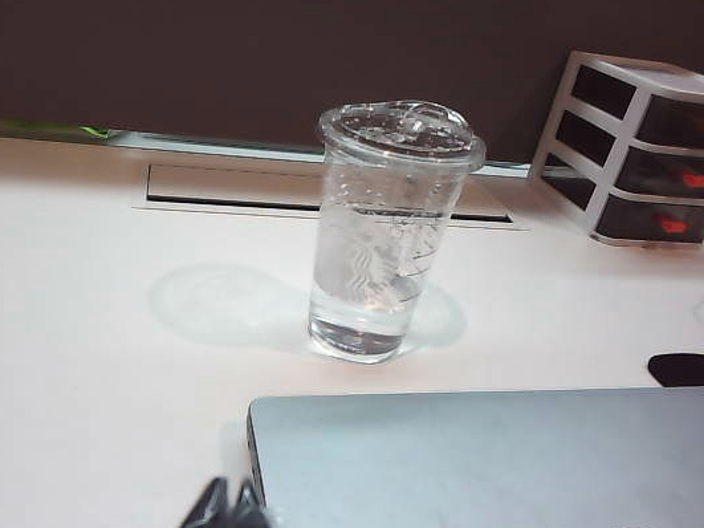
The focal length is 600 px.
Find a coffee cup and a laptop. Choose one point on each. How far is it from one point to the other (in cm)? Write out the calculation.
Coffee cup: at (386, 246), depth ≈ 33.9 cm
Laptop: at (479, 478), depth ≈ 28.7 cm
Offset in the image plane ≈ 11.7 cm
Depth offset = 33.9 - 28.7 = 5.2 cm
Straight-line distance = √(offset in the image plane² + depth offset²) = √(11.7² + 5.2²) = 12.8 cm
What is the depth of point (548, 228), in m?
0.631
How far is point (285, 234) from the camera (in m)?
0.534
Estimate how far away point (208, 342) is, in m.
0.381
